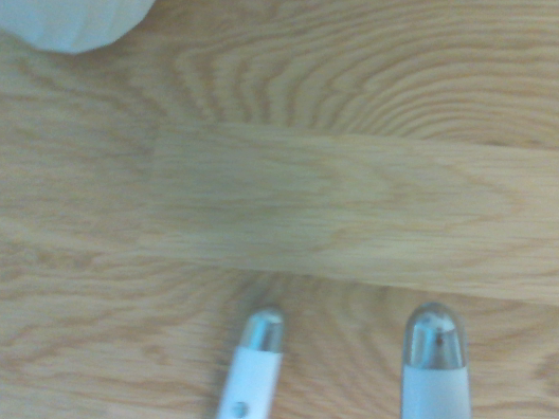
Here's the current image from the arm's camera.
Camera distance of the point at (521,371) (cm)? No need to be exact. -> About 21 cm from the camera.
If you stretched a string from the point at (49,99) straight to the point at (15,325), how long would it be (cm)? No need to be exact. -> About 8 cm.
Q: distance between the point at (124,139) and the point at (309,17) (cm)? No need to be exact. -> Around 8 cm.
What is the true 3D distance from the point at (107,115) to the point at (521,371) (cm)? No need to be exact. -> Straight line: 17 cm.
